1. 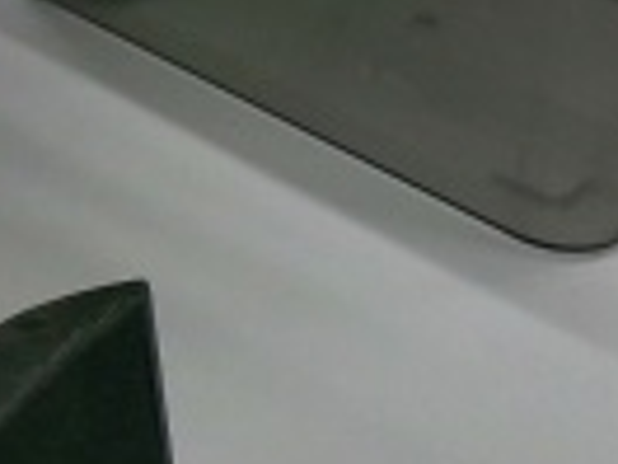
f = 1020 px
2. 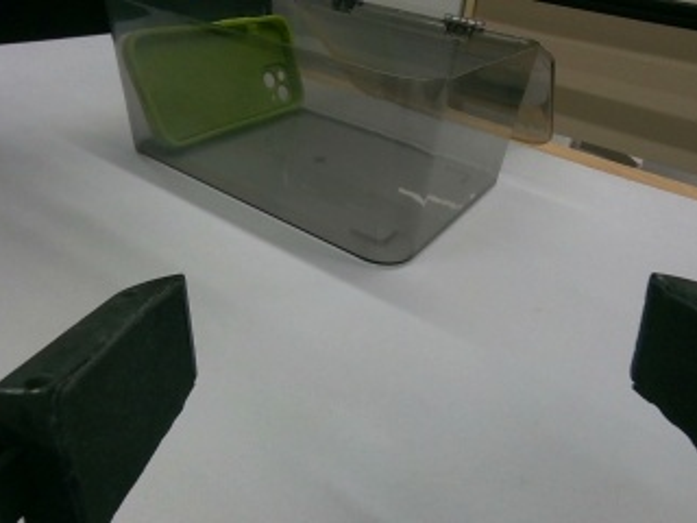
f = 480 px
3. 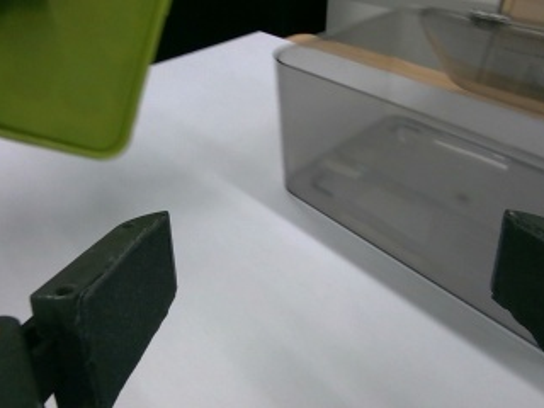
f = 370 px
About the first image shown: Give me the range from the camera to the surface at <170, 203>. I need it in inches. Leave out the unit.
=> 10.2
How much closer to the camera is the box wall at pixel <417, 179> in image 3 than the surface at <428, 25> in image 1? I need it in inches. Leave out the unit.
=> 2.3
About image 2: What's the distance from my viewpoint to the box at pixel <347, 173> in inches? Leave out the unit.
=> 9.3
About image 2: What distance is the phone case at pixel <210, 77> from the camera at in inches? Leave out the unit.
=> 10.2
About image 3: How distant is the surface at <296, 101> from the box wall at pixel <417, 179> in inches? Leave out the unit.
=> 3.4
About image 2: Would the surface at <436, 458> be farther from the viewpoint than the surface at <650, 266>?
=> No.
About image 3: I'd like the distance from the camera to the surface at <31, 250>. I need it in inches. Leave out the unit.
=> 9.8
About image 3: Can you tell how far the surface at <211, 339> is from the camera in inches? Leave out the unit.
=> 7.6
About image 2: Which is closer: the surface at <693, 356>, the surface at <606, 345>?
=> surface at <693, 356>
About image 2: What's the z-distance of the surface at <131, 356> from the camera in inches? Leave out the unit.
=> 2.9
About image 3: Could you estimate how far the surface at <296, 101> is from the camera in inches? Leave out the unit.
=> 8.6
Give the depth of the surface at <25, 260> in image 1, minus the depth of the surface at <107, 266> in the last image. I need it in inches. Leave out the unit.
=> 6.8
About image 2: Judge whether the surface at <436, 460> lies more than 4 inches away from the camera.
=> Yes.
